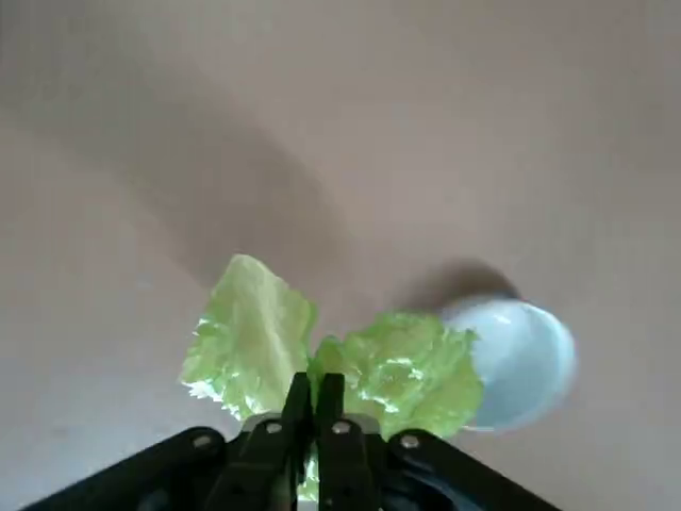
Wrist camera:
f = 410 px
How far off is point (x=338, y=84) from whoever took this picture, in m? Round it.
about 0.29 meters

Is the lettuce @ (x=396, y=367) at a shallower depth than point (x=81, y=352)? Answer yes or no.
yes

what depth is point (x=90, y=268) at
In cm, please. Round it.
about 32 centimeters

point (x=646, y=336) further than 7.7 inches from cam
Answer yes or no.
yes

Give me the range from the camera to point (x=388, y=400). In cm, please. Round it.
about 16 centimeters

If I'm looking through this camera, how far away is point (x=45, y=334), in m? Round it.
about 0.34 meters

